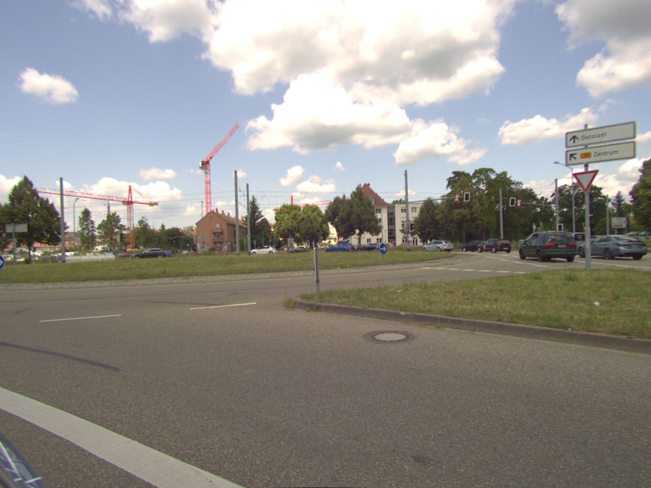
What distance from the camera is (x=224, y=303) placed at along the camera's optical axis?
9.75 m

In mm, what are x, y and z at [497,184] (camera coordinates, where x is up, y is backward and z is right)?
(9815, -68337, 28844)

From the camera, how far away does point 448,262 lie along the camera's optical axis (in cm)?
2215

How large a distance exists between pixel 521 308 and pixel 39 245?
277ft

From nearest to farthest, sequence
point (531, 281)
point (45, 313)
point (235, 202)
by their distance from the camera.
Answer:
point (45, 313)
point (531, 281)
point (235, 202)

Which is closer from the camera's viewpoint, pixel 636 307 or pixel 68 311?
pixel 636 307

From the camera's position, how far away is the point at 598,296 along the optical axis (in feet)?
24.0

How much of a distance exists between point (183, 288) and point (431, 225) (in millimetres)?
69102

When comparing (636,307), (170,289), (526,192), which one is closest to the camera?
(636,307)

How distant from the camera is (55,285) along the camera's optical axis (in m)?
15.4

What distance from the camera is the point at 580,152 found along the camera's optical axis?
14119mm

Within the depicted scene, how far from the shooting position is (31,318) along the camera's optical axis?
27.9ft

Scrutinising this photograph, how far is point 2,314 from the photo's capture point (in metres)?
9.24

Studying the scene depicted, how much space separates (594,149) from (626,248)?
40.2 feet

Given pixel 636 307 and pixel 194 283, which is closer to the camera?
pixel 636 307

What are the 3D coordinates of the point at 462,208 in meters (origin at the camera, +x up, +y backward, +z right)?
(5.40, -63.55, 21.33)

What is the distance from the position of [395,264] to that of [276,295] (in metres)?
11.4

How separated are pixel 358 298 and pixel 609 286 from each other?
5.32 meters

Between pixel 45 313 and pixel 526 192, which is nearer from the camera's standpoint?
pixel 45 313

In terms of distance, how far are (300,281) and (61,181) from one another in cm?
3772

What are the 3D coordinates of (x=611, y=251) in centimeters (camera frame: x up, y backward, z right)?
(-44, -2404, 1685)

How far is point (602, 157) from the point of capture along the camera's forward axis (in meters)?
13.7

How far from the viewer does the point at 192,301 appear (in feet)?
33.5
